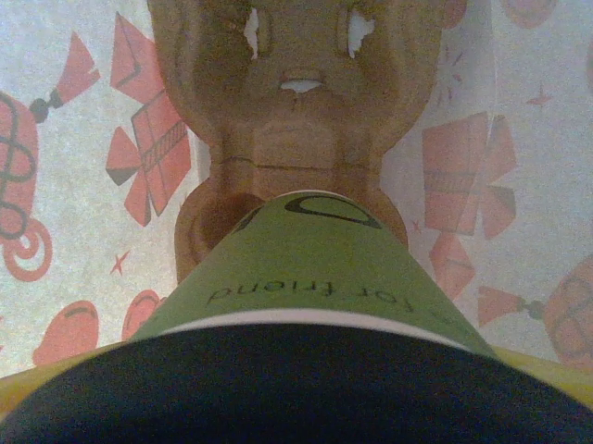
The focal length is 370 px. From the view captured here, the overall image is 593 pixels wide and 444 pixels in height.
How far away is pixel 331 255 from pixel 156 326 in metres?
0.04

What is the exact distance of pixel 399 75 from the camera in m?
0.14

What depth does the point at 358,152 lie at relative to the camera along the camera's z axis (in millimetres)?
142

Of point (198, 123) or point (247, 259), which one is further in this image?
point (198, 123)

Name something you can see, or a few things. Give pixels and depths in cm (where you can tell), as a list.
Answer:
- brown cardboard carrier (287, 120)
- takeout coffee (315, 268): 7.0 cm
- black lid (278, 388): 4.7 cm

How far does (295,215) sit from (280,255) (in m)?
0.03

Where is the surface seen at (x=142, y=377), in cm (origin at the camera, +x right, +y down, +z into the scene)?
(-2.0, 2.1, 4.8)

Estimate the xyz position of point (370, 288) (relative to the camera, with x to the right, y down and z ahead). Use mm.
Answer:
(14, 12, 66)

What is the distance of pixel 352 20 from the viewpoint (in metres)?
0.16

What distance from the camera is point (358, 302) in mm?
61

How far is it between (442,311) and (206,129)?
0.351 feet

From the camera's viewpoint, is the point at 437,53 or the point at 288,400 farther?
the point at 437,53

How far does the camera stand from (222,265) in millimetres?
77

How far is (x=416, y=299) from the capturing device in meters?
0.07

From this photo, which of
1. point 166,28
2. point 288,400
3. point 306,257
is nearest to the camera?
point 288,400

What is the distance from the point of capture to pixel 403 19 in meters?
0.13

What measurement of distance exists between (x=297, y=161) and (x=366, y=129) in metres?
0.03

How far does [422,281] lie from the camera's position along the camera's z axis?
77 mm
